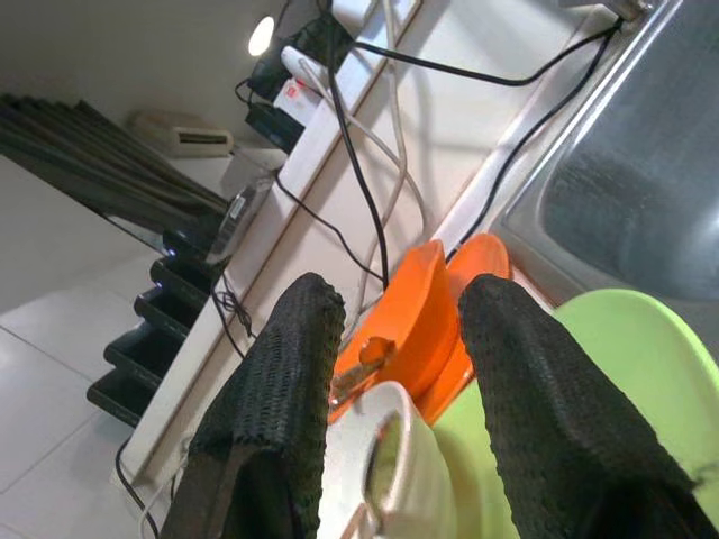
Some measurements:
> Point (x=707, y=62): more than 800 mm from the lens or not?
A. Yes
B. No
B. No
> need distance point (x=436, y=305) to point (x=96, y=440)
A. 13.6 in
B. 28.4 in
B. 28.4 in
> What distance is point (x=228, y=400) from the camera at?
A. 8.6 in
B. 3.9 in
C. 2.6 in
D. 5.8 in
C. 2.6 in
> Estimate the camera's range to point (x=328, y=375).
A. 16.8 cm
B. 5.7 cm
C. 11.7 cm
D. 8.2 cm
D. 8.2 cm
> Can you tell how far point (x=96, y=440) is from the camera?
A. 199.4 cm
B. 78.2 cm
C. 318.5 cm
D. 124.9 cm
B. 78.2 cm
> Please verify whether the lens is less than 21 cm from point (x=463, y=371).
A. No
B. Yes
A. No
